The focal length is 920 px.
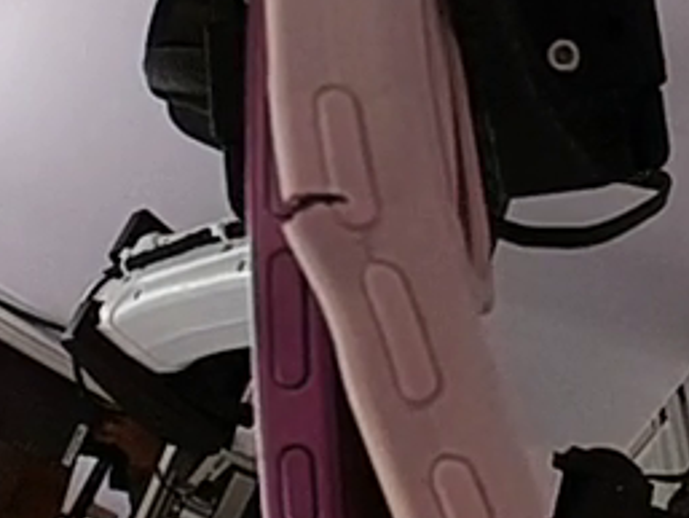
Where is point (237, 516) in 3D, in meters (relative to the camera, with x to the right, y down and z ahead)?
(-0.129, 0.292, 1.021)

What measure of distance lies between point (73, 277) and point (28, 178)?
10.1 cm

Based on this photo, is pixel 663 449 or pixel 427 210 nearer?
pixel 427 210

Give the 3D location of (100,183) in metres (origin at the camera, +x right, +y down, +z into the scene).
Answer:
(-0.210, -0.059, 0.767)

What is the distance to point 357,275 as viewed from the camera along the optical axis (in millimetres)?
68

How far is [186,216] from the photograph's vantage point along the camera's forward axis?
76.4 centimetres

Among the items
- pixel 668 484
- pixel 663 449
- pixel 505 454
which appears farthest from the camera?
pixel 663 449

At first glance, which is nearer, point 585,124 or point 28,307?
point 585,124

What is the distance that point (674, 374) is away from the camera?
769 millimetres

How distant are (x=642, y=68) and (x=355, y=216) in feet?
0.461

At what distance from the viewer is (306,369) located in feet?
0.256

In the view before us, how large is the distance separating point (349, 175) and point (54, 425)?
99.9 centimetres

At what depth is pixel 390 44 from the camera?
0.071m

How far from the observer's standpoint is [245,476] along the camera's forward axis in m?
1.001

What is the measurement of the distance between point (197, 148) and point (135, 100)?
2.49 inches

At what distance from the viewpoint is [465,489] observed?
6.7 cm

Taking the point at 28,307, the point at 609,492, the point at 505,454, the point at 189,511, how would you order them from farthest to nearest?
the point at 189,511, the point at 28,307, the point at 609,492, the point at 505,454

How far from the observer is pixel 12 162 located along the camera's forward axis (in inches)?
30.63

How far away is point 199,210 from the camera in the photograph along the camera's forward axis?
760 mm

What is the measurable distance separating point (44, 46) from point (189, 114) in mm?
463

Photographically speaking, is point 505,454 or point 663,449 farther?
point 663,449

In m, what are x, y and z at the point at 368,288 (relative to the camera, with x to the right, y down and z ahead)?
(0.002, 0.002, 0.068)
